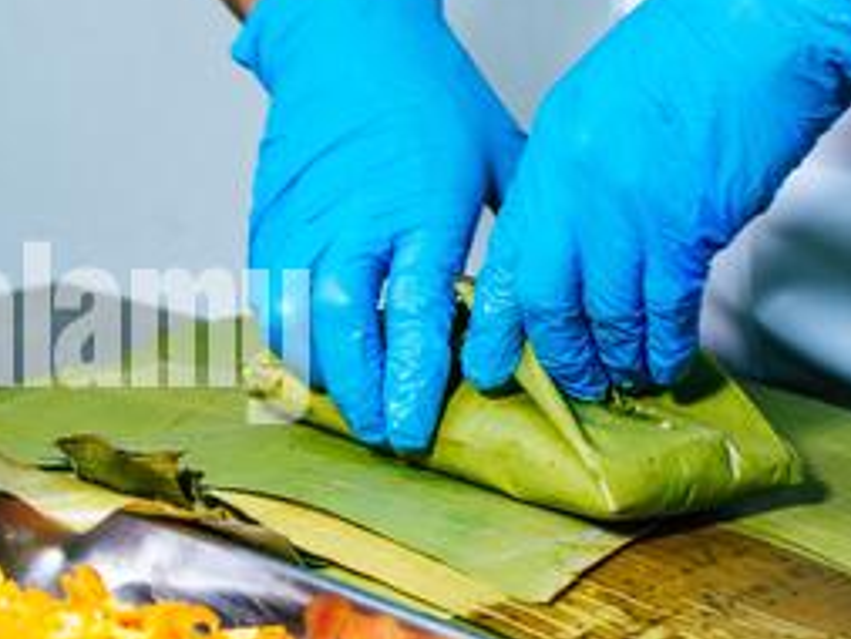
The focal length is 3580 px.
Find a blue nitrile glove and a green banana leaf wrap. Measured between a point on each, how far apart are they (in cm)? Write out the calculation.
Blue nitrile glove: pixel (368, 183), depth ≈ 132.0 cm
Green banana leaf wrap: pixel (583, 445), depth ≈ 123.8 cm
Difference across the image ≈ 11.7 cm
Depth difference = 132.0 − 123.8 = 8.2 cm
Distance = √(difference across the image² + depth difference²) = √(11.7² + 8.2²) = 14.3 cm
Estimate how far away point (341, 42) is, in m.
1.379
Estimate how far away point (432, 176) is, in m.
1.316
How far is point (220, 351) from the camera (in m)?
1.453
